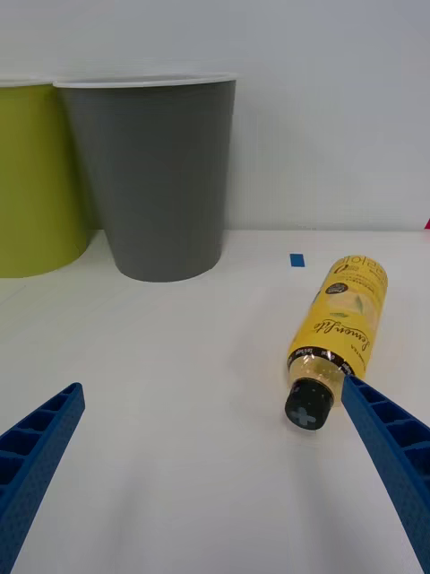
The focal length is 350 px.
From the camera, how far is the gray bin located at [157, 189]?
Around 38.3 cm.
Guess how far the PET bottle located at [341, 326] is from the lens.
Around 28.3 cm.
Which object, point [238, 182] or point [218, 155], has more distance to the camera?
Point [238, 182].
